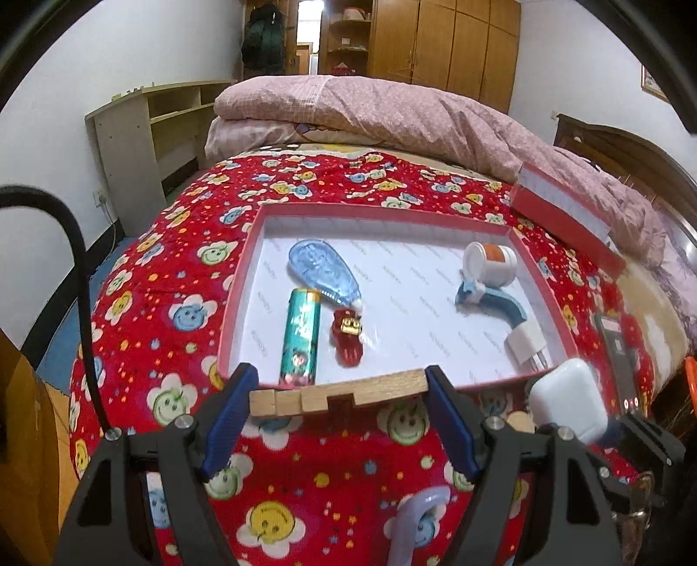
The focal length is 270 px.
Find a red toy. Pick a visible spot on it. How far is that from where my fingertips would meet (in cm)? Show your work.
Where the fingertips would meet: at (337, 366), depth ≈ 13.1 cm
Red toy: at (347, 327), depth ≈ 18.1 cm
Forward = object depth − fingertip depth = 18.1 − 13.1 = 5.0 cm
Right of the fingertips ≈ 0.7 cm
Down from the fingertips ≈ -1.5 cm
Distance = √(forward² + right² + down²) = √(5.0² + 0.7² + (-1.5)²) = 5.3 cm
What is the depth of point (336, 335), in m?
0.18
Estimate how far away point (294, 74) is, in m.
2.04
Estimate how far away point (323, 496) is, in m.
0.13
